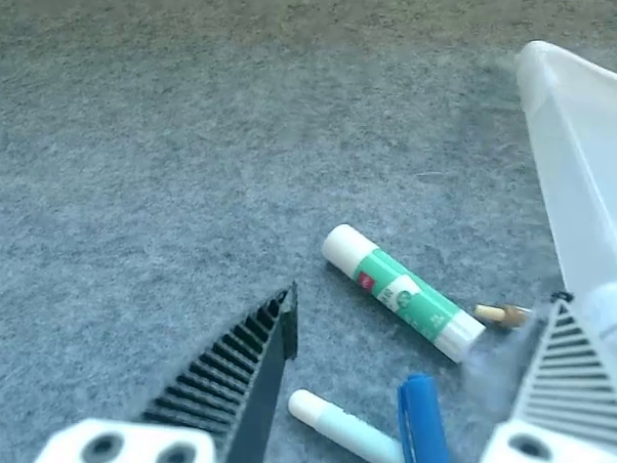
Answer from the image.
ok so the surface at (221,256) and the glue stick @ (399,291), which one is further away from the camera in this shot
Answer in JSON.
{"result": "surface at (221,256)"}
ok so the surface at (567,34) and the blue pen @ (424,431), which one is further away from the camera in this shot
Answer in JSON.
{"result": "surface at (567,34)"}
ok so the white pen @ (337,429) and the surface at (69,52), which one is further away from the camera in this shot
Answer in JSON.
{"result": "surface at (69,52)"}
